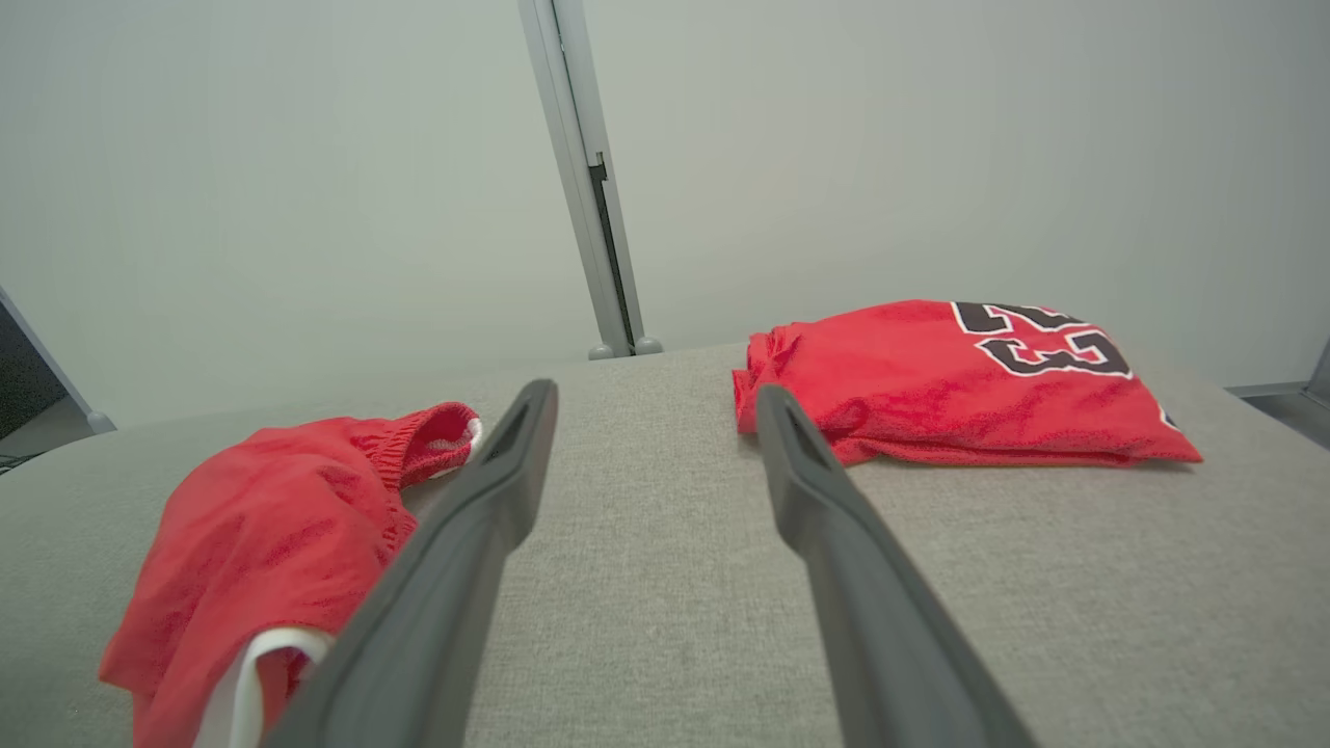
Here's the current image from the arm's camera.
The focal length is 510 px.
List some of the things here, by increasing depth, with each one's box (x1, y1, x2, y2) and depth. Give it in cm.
folded red jersey: [100, 403, 480, 747], 17.4 cm
folded red jersey: [734, 300, 1201, 465], 26.1 cm

